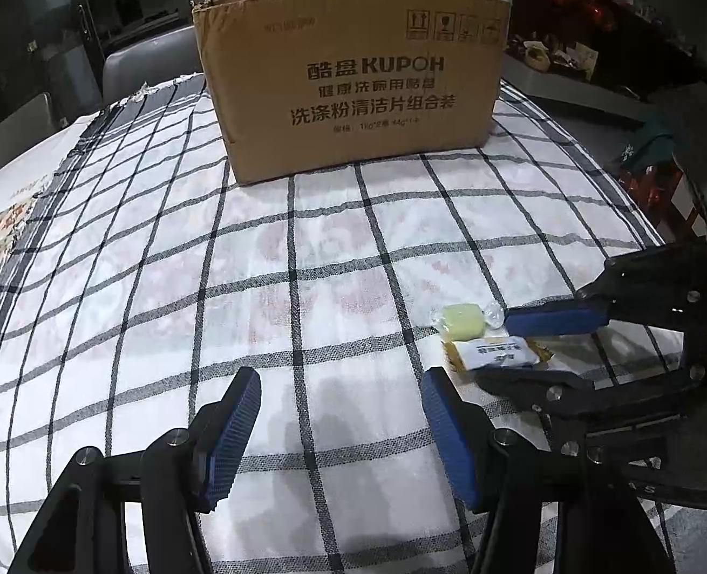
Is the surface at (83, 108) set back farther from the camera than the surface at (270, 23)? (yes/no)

Yes

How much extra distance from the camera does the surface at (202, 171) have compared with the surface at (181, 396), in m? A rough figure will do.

0.12 metres

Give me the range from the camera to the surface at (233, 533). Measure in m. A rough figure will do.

0.12 metres

